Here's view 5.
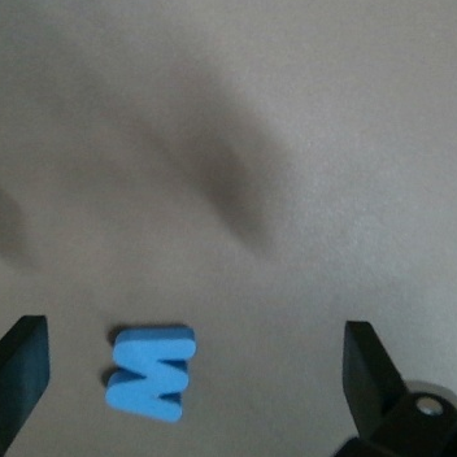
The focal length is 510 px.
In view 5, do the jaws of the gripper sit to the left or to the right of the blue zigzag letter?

right

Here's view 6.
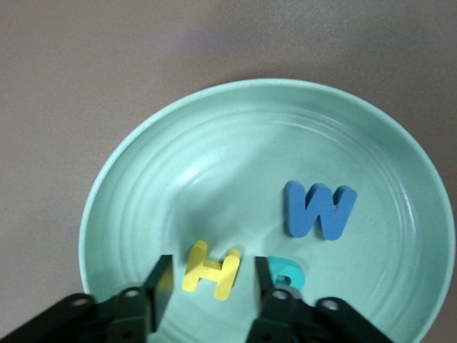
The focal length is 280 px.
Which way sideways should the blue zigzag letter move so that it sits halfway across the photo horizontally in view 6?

left

